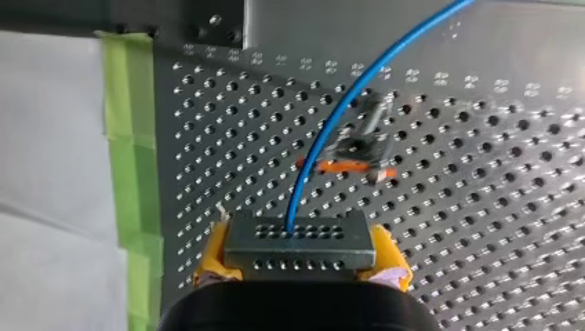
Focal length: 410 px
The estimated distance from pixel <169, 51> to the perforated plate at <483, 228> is 11.4 inches.
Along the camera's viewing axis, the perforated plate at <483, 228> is 12.7 inches out.
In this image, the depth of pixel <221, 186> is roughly 14.8 inches.
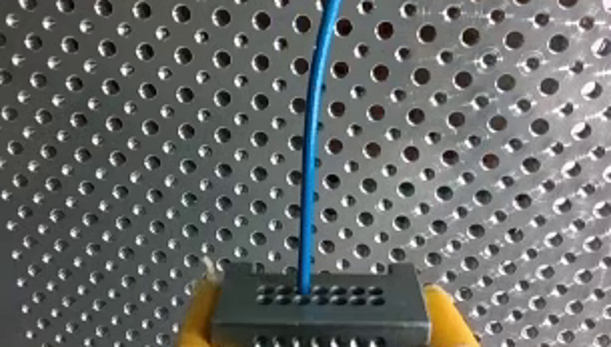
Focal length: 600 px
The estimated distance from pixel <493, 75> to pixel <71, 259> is 10.4 inches.
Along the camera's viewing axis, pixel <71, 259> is 14.5 inches out.
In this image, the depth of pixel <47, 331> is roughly 15.5 inches.
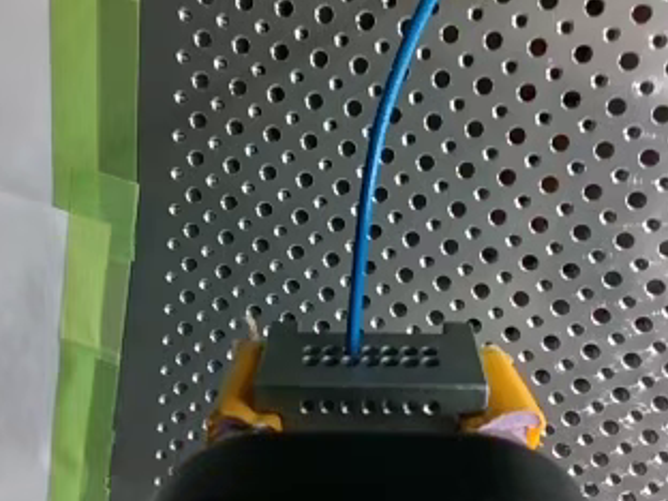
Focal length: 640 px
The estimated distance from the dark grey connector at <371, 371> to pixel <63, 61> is 11.8 inches.
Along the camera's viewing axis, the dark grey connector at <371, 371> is 4.6 inches out.
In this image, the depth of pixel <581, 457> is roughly 13.4 inches.
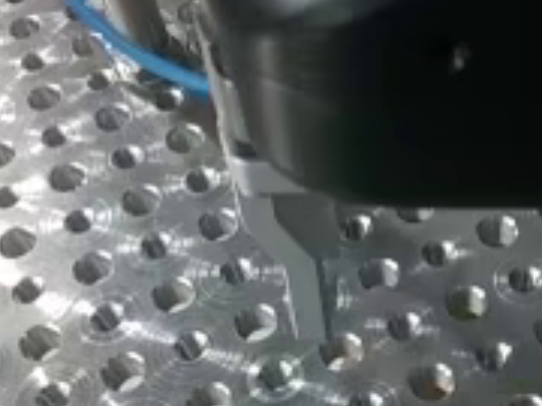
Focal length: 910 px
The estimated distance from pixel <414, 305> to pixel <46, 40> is 5.1 inches.
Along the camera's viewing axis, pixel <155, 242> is 8.5 inches out.
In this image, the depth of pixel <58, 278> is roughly 8.4 inches.
